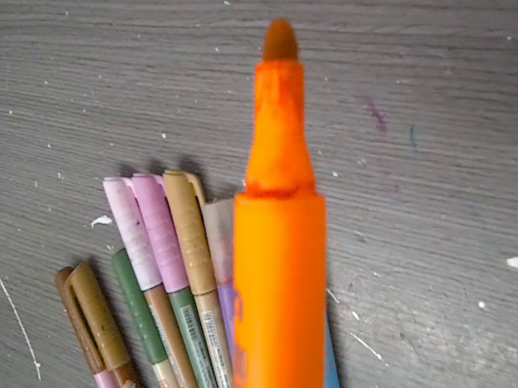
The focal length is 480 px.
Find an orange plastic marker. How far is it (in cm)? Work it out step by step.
Location: (281, 208)
Edge pixels: (237, 312), (324, 312)
Size in pixels = 324 - 237 = 87 px
Actual size ≈ 1.3 cm
Depth = focal length * actual size / size in pixels = 480 * 1.3 / 87 = 7.2 cm
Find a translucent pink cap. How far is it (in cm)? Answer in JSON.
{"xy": [147, 184], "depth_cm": 23.8}
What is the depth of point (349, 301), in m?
0.21
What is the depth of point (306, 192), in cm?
7.3
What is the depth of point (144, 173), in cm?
25.2
